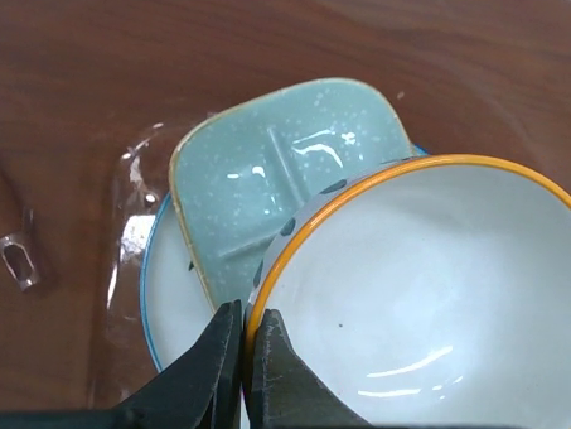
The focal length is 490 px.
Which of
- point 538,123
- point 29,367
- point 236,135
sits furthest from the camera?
point 538,123

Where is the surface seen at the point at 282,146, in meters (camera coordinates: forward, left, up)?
(0.281, 0.002, 0.038)

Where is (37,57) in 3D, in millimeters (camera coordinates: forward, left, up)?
(349, 176, 111)

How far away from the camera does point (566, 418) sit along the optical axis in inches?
5.87

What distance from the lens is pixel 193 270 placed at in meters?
0.27

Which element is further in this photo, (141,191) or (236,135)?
(141,191)

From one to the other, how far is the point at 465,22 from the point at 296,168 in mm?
211

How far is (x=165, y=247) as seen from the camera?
0.867ft

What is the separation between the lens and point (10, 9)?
35.4 centimetres

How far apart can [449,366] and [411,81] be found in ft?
0.84

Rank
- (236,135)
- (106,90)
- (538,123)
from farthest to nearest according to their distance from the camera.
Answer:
(538,123)
(106,90)
(236,135)

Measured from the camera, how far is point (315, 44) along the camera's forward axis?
372 millimetres

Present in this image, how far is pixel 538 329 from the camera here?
0.16m

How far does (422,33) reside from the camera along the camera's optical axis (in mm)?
383

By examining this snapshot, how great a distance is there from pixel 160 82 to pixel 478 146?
23.7 cm

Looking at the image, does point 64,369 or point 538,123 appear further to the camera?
point 538,123

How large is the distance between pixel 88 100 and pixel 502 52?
312 mm

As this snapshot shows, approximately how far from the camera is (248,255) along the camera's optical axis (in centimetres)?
26.9

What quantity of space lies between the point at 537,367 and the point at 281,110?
0.18m

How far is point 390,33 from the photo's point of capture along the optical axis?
0.38 meters

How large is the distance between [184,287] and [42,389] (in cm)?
12.9

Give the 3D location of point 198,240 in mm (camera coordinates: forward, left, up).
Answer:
(258, 46, -14)

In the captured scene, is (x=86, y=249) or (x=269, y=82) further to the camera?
(x=269, y=82)
